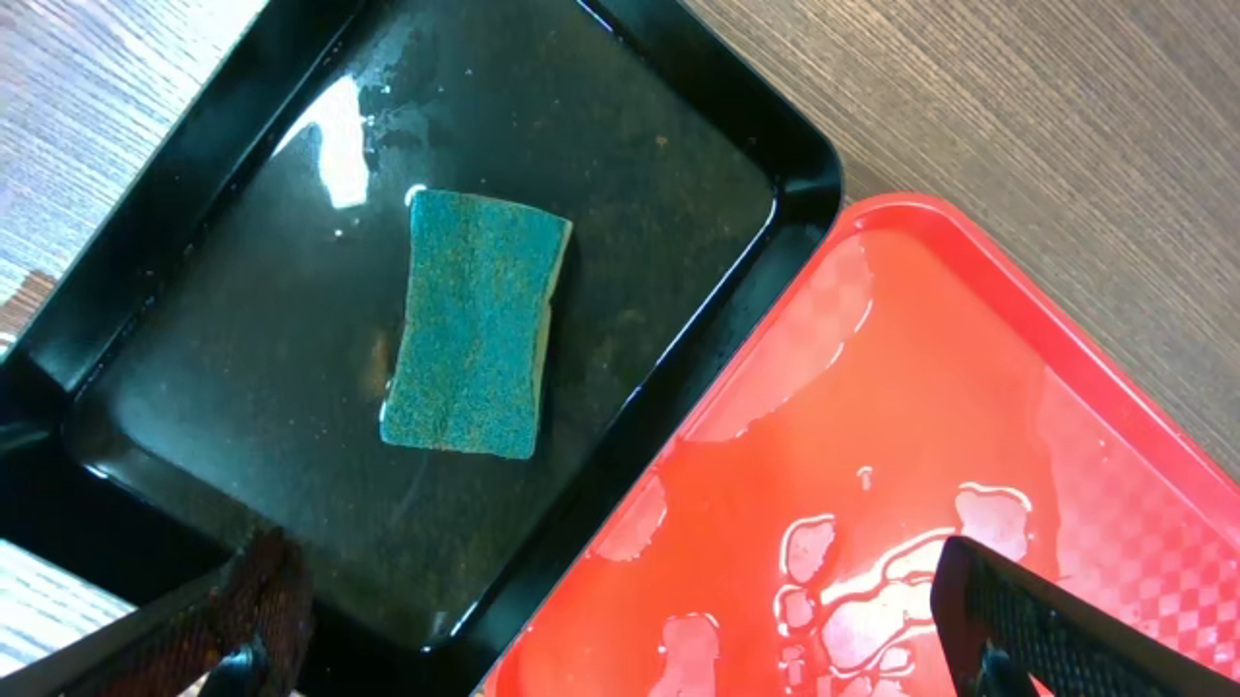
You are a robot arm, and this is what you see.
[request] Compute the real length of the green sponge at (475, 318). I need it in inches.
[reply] Approximately 3.6 in.
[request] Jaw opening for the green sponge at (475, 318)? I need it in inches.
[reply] Approximately 2.0 in.
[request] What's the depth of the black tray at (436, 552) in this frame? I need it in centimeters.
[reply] Roughly 26.0 cm from the viewpoint.
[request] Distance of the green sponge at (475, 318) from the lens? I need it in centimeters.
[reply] The depth is 22.3 cm.
